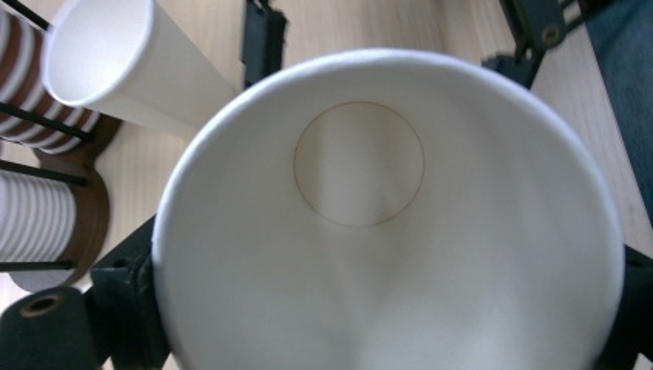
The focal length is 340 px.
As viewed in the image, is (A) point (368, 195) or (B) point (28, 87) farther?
(B) point (28, 87)

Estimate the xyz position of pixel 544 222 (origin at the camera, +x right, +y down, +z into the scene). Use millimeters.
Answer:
(44, 7, 67)

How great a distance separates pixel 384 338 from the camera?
0.091m

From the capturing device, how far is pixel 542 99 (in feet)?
0.593

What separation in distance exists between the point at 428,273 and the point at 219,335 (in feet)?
0.195

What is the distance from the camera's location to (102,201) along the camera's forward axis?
0.262m

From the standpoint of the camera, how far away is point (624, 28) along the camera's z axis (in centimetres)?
22.9

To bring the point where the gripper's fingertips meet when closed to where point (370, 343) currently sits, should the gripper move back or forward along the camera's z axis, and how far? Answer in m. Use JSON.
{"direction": "back", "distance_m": 0.023}

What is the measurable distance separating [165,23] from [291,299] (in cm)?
16.1

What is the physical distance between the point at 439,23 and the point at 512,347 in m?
0.196

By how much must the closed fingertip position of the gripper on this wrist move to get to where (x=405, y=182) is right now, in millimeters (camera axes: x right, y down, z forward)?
(23, -9, 23)

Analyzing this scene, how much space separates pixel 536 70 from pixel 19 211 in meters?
0.306

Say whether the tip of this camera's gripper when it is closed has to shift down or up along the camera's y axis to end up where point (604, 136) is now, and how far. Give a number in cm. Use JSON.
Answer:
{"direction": "up", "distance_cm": 3.2}

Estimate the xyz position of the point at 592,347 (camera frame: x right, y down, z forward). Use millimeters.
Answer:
(46, 28, 58)

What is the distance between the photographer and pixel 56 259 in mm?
251

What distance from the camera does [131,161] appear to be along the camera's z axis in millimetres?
269

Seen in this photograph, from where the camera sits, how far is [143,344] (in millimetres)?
60

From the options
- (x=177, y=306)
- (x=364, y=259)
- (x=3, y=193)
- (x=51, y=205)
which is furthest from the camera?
(x=51, y=205)

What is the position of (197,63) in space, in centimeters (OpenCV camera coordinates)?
(-7.8, -7.4, 20.3)

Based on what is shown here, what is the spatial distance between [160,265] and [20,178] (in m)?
0.253

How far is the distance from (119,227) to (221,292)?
0.227 metres

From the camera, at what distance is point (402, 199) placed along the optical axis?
141mm

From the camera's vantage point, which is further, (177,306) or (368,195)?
(368,195)

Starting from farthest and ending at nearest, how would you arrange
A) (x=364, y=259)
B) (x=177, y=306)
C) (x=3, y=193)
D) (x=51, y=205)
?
(x=51, y=205) → (x=3, y=193) → (x=364, y=259) → (x=177, y=306)

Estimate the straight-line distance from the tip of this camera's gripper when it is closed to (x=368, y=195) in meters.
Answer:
0.031

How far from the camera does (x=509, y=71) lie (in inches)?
4.21

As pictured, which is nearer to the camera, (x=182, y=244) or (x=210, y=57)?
(x=182, y=244)
